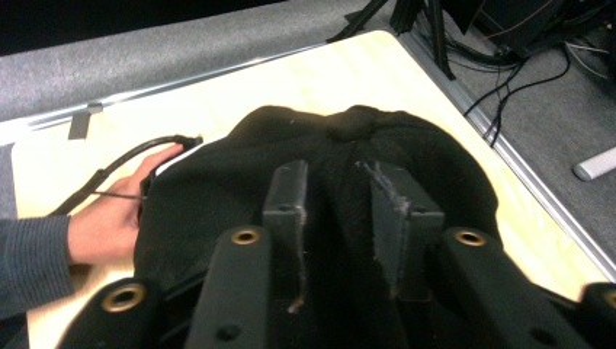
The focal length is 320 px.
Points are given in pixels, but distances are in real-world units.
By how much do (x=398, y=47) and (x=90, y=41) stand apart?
4.141ft

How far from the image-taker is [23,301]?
0.303 m

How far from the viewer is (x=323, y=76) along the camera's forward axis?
1.652 feet

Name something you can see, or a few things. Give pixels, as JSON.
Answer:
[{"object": "fabric", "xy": [342, 146]}]

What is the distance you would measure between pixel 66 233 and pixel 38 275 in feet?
0.141

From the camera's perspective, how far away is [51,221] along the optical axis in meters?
0.315

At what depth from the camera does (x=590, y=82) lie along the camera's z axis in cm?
142.1

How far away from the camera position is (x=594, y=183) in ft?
3.818

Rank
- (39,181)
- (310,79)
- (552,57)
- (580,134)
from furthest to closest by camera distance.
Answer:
(552,57) > (580,134) > (310,79) > (39,181)

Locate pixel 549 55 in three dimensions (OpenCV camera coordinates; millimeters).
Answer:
(1151, -561, 1488)

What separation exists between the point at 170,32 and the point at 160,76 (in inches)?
8.73

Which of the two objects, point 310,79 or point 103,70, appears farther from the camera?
point 103,70

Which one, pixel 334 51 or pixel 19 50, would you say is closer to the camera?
pixel 334 51

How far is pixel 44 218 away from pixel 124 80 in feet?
3.433

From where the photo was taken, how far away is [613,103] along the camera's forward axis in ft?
4.480

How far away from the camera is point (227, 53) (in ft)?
4.216

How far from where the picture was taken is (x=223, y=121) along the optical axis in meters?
0.448

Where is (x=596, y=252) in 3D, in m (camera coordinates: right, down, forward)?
(0.951, 0.257, 1.033)
